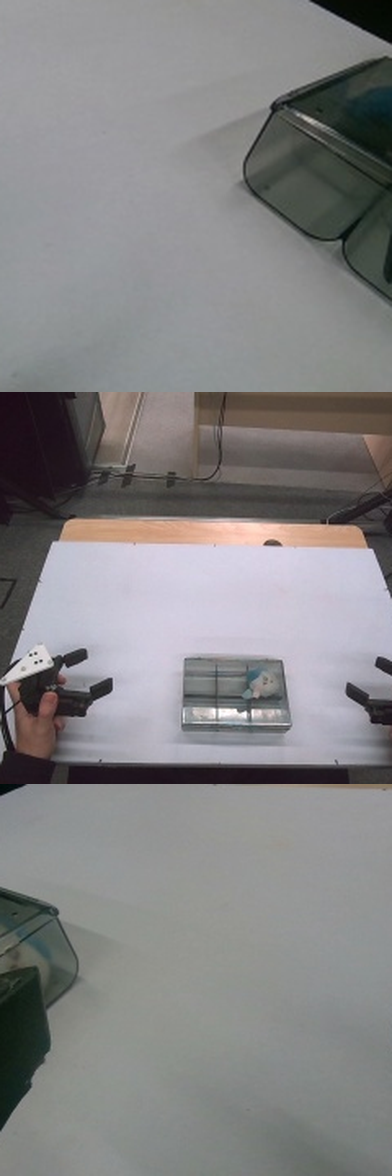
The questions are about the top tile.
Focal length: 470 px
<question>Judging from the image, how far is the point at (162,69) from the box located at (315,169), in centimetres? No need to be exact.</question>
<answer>15 centimetres</answer>
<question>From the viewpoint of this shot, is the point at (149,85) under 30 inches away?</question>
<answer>yes</answer>
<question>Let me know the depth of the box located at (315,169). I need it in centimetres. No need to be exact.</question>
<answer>23 centimetres</answer>
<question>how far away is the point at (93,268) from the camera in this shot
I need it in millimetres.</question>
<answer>175 millimetres</answer>
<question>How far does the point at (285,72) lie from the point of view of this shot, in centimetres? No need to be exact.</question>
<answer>42 centimetres</answer>
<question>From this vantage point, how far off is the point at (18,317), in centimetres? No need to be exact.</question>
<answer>15 centimetres</answer>
